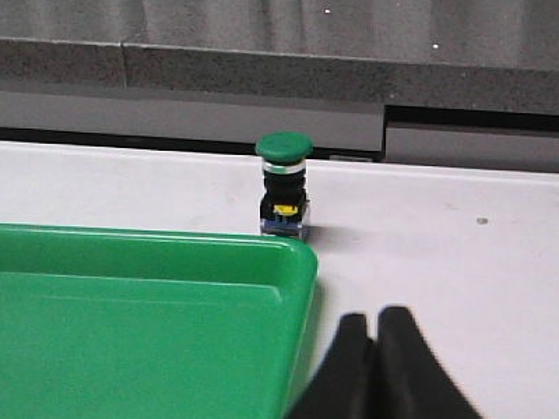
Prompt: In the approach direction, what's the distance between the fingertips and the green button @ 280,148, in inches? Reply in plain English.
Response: The forward offset of the green button @ 280,148 from the gripper's fingertips along the tool axis is 13.3 inches.

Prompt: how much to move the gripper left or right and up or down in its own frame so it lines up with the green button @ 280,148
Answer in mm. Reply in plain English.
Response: To line the gripper up with the green button @ 280,148 in its own frame, it should move 63 millimetres to the left and 73 millimetres down.

